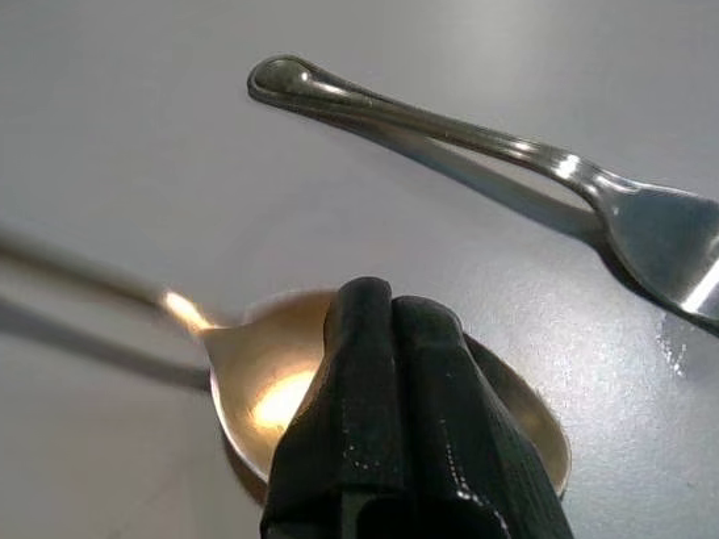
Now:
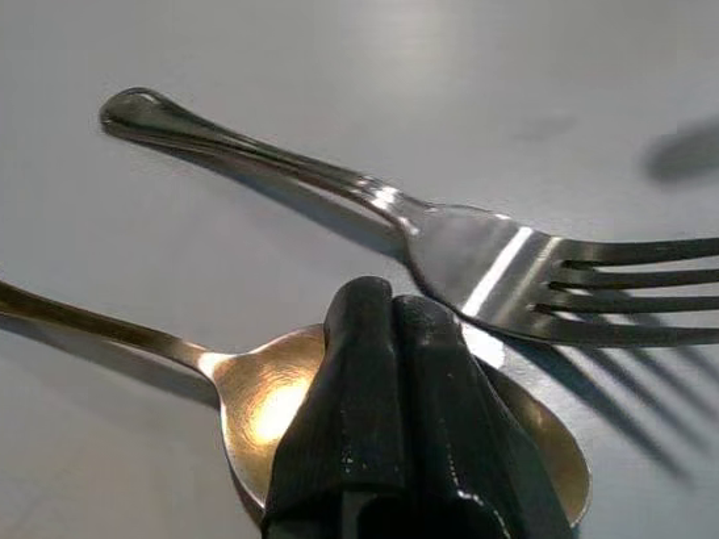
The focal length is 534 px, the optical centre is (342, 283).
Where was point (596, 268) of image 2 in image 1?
out of view
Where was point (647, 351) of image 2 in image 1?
out of view
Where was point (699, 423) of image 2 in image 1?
out of view
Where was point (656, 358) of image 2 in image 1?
out of view
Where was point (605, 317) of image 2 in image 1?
out of view
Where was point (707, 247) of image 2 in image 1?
out of view
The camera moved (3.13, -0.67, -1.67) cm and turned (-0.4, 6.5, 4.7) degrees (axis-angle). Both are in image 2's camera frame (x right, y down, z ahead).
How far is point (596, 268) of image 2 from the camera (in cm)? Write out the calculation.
In image 1: out of view, so can't triangulate
Estimated depth ≈ 12.0 cm
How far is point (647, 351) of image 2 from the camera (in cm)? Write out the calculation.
In image 1: out of view, so can't triangulate
Estimated depth ≈ 11.3 cm
